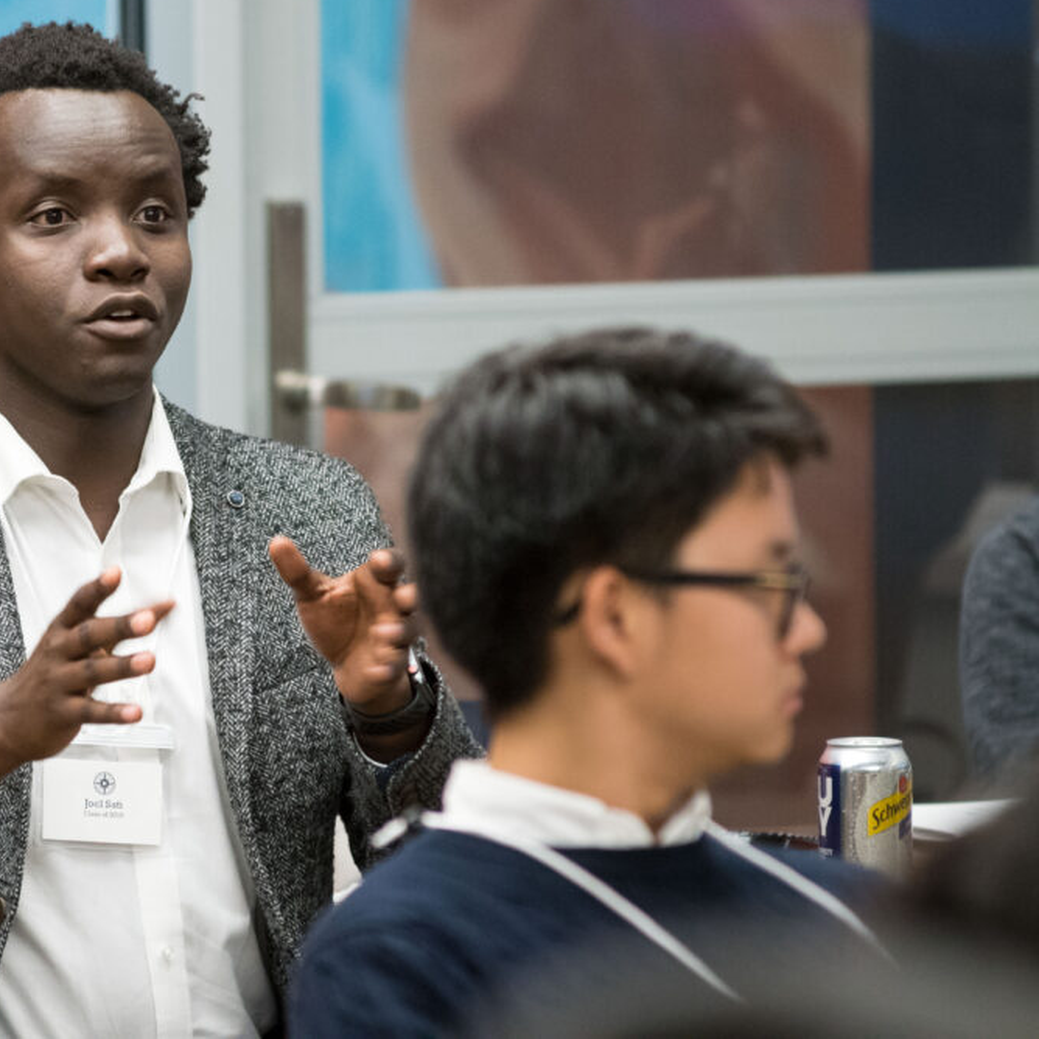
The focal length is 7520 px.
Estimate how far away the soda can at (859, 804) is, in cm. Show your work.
Opposite edges: (867, 736), (867, 867)
Actual size ≈ 10.6 cm
Size in pixels = 867 - 736 = 131 px
Depth = focal length * actual size / size in pixels = 7520 * 10.6 / 131 = 608.5 cm
